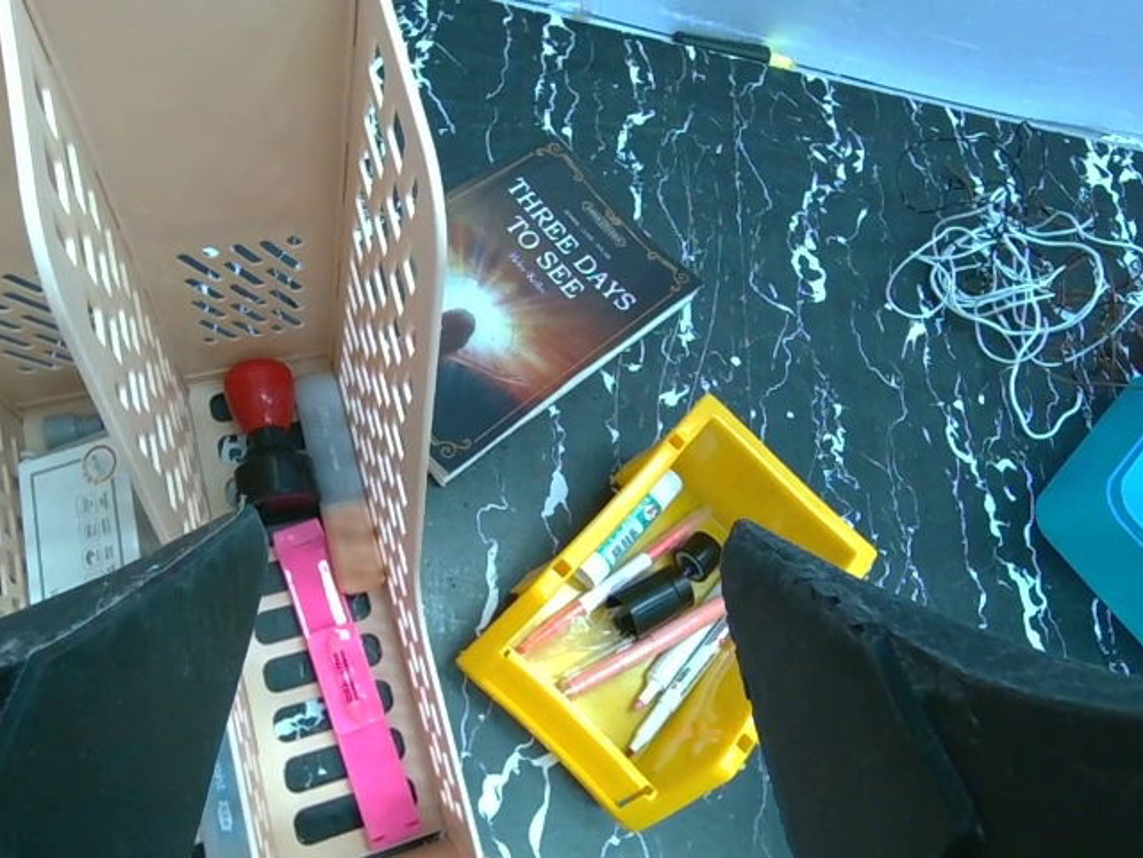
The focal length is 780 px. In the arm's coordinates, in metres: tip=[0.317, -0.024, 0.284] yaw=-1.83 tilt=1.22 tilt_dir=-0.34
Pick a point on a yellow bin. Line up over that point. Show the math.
Yellow bin: at (736, 474)
Where the gripper would land: (370, 637)
Gap right in the image ≈ 0.183 m
Gap up in the image ≈ 0.084 m
Image right, in the arm's axes = (cos(yaw), sin(yaw)) = (cos(-1.83), sin(-1.83)) = (-0.256, -0.967)
Image up, in the arm's axes = (-sin(yaw), cos(yaw)) = (0.967, -0.256)
Move = gap right × image right + gap up × image up = 0.183 × (-0.256, -0.967) + 0.084 × (0.967, -0.256) = (0.034, -0.198) m
Target = tip + move = (0.317, -0.024) + (0.034, -0.198) = (0.351, -0.222) m
Distance to move = √(0.034² + (-0.198)²) = 0.201 m
Lined up already (within 0.02 m)? 0.201 ≥ 0.02, so no
